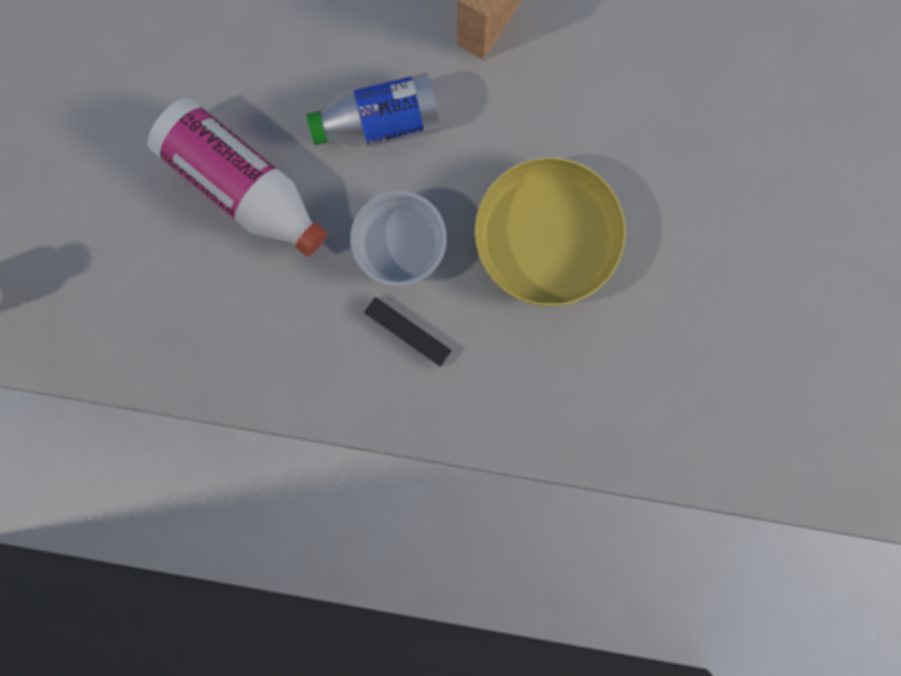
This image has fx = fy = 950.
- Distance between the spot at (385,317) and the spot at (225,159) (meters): 0.201
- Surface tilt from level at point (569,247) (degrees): 0
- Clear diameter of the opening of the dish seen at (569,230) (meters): 0.134
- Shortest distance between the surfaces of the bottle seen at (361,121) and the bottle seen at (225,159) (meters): 0.040
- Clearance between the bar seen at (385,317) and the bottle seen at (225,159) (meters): 0.069
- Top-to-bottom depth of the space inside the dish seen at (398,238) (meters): 0.028
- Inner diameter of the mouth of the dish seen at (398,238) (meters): 0.081
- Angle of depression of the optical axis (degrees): 85
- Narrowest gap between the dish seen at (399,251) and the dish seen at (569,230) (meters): 0.026
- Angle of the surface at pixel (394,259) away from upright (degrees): 90
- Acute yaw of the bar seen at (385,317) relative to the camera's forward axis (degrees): 54
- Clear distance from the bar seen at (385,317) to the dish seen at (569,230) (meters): 0.073
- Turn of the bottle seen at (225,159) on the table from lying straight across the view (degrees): 40
